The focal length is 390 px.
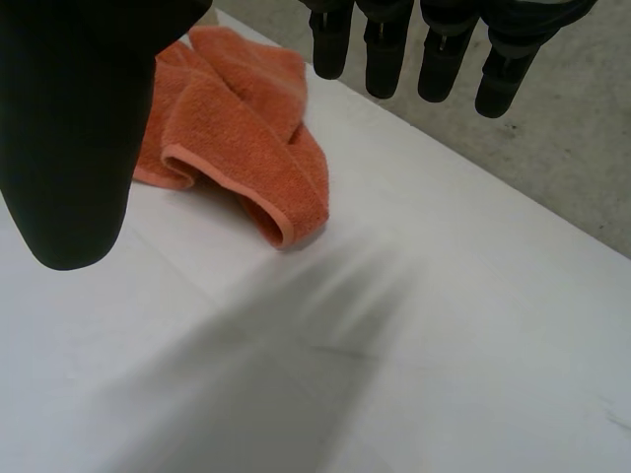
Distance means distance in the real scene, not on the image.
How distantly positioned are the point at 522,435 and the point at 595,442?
0.06m

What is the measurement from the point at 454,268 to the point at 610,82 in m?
0.39

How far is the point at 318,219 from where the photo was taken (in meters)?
0.28

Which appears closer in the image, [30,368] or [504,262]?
[30,368]

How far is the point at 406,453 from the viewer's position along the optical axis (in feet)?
0.65

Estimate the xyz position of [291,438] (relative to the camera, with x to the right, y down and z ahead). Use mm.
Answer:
(-10, 97, 182)

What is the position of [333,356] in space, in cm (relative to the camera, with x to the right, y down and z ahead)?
(1.3, 7.2, 22.8)

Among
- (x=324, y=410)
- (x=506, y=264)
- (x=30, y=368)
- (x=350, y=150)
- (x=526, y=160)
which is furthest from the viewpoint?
(x=526, y=160)

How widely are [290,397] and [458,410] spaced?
0.351ft

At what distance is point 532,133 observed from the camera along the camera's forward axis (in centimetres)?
57.9

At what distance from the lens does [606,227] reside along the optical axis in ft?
1.86

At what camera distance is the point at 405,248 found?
13.68 inches

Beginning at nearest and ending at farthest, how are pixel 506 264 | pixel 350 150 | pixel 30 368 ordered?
pixel 30 368 → pixel 506 264 → pixel 350 150

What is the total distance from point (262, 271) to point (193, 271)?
45 mm

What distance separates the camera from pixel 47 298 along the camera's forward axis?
0.632ft

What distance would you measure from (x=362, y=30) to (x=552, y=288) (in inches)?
20.11

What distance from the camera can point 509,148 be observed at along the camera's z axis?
1.978 feet

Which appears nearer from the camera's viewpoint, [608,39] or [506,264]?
[506,264]

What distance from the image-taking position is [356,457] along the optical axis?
0.18 m

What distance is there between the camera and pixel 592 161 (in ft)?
1.80

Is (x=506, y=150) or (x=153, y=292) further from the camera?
(x=506, y=150)

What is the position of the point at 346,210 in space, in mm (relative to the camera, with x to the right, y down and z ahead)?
(32, -21, 361)

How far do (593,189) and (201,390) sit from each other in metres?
0.61
